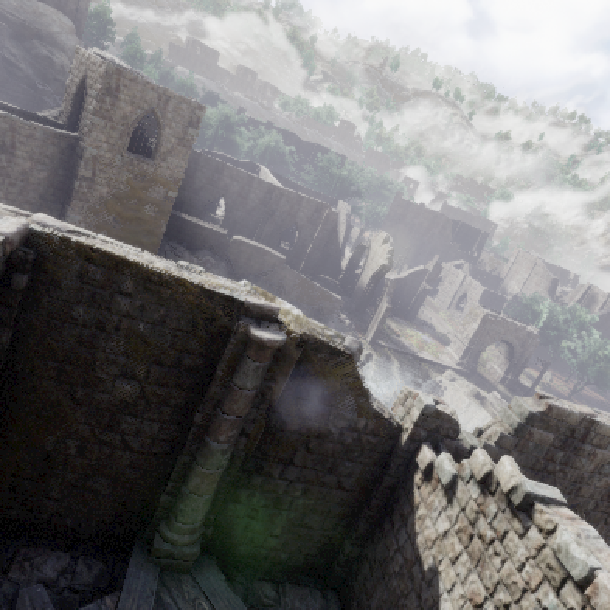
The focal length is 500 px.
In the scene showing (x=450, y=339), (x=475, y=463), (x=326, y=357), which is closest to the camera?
(x=475, y=463)

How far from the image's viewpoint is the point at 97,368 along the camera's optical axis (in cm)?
1005

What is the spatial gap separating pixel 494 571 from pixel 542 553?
116cm

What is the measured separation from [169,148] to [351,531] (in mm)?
26981

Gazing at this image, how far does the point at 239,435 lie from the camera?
10.7 m

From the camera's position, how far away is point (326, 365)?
425 inches

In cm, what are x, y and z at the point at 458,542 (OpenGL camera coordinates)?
(301, -462, -928)

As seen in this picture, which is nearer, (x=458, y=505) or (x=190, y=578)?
(x=458, y=505)

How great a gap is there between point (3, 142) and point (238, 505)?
26.0 metres

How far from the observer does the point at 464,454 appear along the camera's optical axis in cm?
1232

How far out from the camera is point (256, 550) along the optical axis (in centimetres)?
1234

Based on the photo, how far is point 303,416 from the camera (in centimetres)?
1123

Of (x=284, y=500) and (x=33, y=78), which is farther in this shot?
(x=33, y=78)

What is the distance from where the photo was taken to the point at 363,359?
40.2m

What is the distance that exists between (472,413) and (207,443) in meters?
35.4

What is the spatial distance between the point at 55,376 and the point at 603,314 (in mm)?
80201

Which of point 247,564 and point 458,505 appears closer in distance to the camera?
point 458,505

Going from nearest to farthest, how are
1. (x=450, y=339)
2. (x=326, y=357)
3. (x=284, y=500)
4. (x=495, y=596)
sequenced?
(x=495, y=596) < (x=326, y=357) < (x=284, y=500) < (x=450, y=339)

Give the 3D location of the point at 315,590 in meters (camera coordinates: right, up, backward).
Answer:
(0.33, -7.34, -12.62)

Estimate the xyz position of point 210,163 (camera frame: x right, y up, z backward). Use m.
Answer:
(-8.15, 12.48, -45.48)

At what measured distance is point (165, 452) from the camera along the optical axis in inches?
430

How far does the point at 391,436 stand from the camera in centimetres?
1186

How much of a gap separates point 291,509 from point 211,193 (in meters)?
38.4
